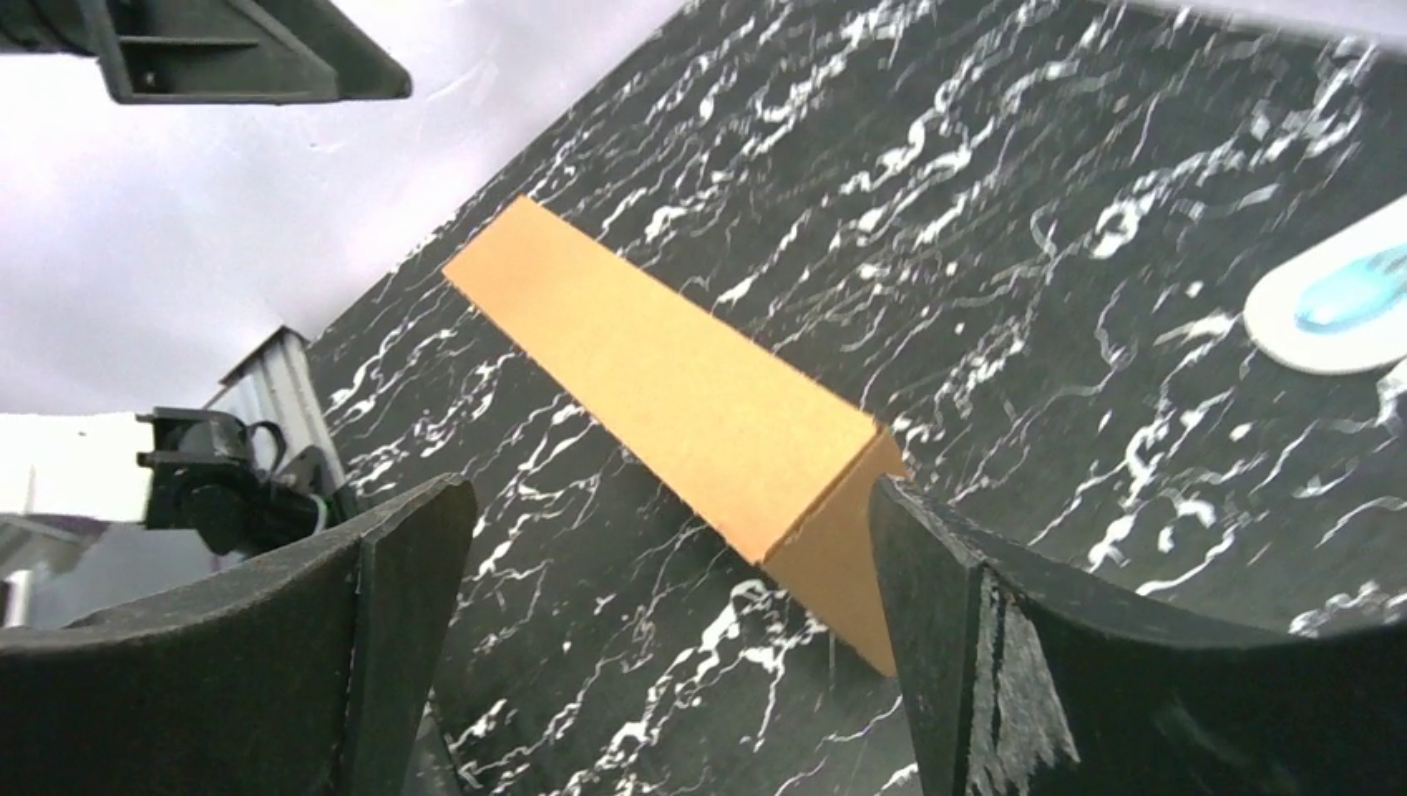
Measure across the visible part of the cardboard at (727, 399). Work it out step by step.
Physical size ≈ 5.9 cm
Edge pixels: (662, 478), (767, 353)
Size in pixels = √((767 − 662)² + (478 − 353)²) = 163 px
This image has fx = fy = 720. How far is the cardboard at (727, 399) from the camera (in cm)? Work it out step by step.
Depth = focal length × physical size ÷ size in pixels = 720 × 5.9 ÷ 163 = 26.1 cm
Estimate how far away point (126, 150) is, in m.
0.63
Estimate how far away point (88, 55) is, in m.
0.33
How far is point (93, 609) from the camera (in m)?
0.69
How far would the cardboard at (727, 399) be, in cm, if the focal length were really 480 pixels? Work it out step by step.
Depth = focal length × physical size ÷ size in pixels = 480 × 5.9 ÷ 163 = 17.4 cm
